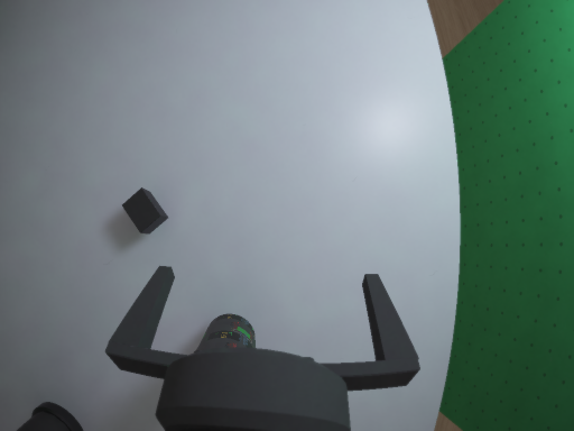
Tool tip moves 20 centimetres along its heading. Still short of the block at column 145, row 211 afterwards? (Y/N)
N
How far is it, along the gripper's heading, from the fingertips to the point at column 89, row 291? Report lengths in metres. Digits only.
0.080
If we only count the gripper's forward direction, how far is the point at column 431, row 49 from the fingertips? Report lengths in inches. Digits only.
13.9
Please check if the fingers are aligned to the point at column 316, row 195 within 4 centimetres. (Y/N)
N
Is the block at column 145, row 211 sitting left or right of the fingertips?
left
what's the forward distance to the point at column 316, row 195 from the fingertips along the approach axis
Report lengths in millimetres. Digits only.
181
